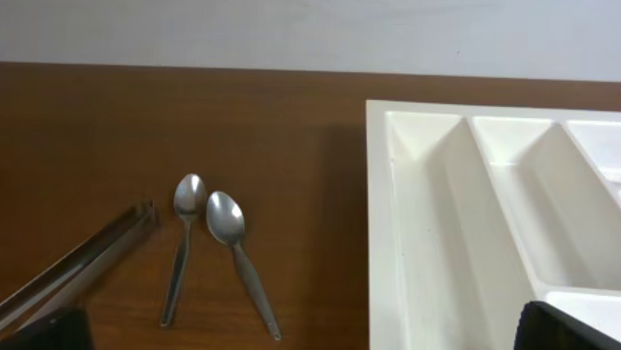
Question: How far off is pixel (611, 320) from whoever took this picture in centimeters? Round it. Say it as you would aloud.
Answer: twenty-six centimetres

Question: Does pixel (25, 127) lie beyond 100 centimetres of the camera?
Answer: no

Question: Under 30 centimetres from the camera, pixel (392, 35)?
Answer: no

Question: What depth does the camera see pixel (571, 118) at in centimeters? Round it. Say it as you would aloud.
Answer: forty-one centimetres

